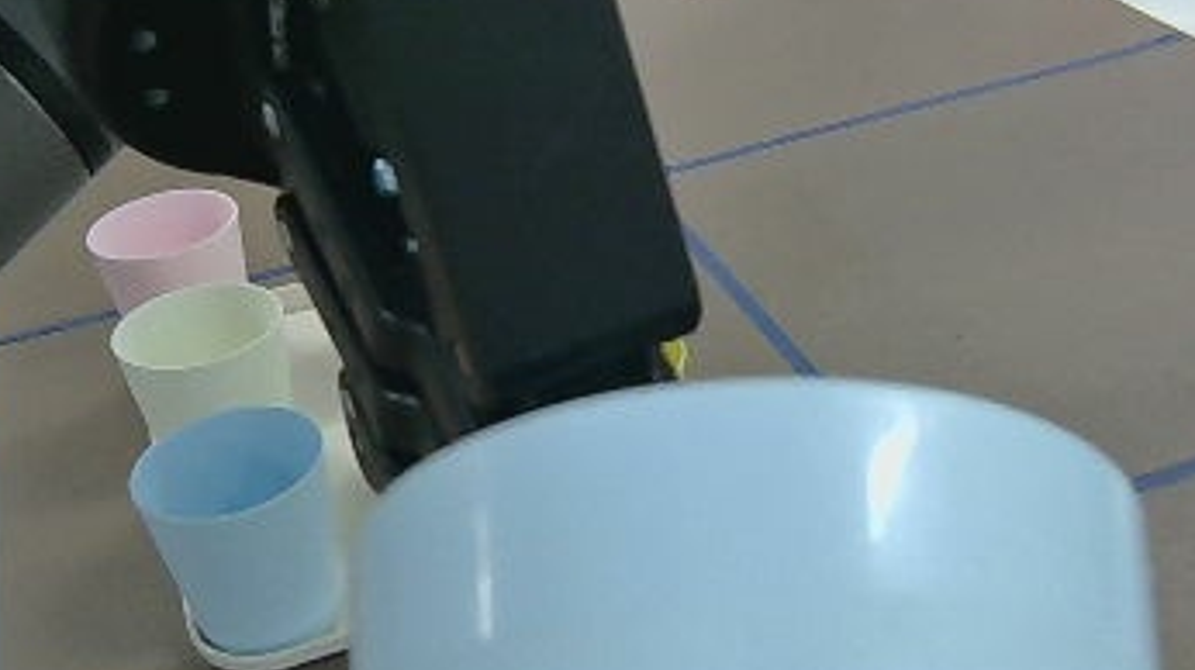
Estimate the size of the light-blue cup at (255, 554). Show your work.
Physical size ≈ 10.4 cm
Opposite edges: (209, 415), (289, 654)
Size in pixels = sqrt((289 - 209)^2 + (654 - 415)^2) = 252 px
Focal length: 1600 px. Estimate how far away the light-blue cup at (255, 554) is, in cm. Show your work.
Distance = focal length * physical size / size in pixels = 1600 * 10.4 / 252 = 66.0 cm
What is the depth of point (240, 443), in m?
0.66
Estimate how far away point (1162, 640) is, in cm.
62.3
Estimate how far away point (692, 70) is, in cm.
114.2
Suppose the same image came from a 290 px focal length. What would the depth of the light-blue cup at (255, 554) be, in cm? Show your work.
Distance = focal length * physical size / size in pixels = 290 * 10.4 / 252 = 12.0 cm
